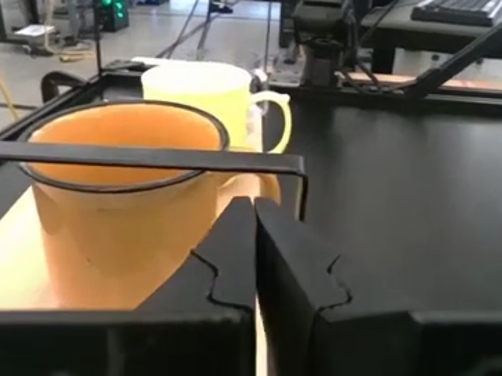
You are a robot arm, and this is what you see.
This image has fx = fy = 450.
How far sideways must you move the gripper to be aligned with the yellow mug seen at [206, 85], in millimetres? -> Roughly 15 millimetres left.
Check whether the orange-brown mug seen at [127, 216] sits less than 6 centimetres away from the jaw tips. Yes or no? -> no
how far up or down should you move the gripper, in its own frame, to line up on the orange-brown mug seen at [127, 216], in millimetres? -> Move the gripper 47 millimetres down.
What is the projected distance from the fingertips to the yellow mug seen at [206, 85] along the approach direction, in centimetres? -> Around 22.8 centimetres forward.
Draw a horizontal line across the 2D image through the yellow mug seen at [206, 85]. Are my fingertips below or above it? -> The fingertips appear below the yellow mug seen at [206, 85] in the 2D image.
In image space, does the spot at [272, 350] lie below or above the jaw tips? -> In the image, the spot at [272, 350] is below the jaw tips.
